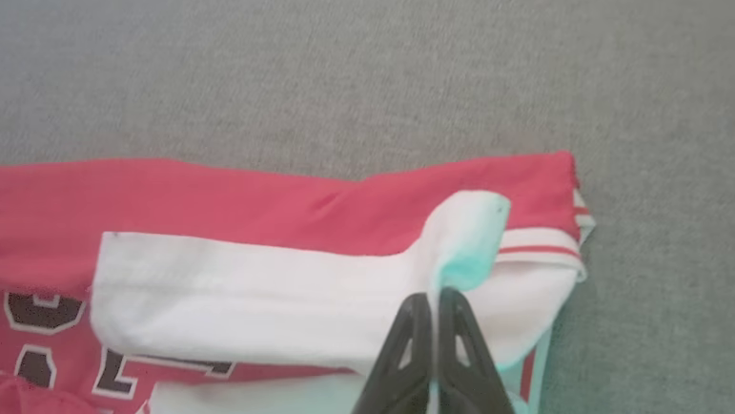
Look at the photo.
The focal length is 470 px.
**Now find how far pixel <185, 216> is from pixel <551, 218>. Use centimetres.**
About 13.9cm, straight-line.

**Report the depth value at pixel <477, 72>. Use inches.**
The depth is 9.2in.

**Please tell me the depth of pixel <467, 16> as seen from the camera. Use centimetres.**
25.5cm or so.

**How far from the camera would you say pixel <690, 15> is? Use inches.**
Estimated at 9.0in.

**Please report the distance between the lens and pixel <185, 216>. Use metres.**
Roughly 0.194m from the viewpoint.

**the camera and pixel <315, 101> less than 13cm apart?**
nope

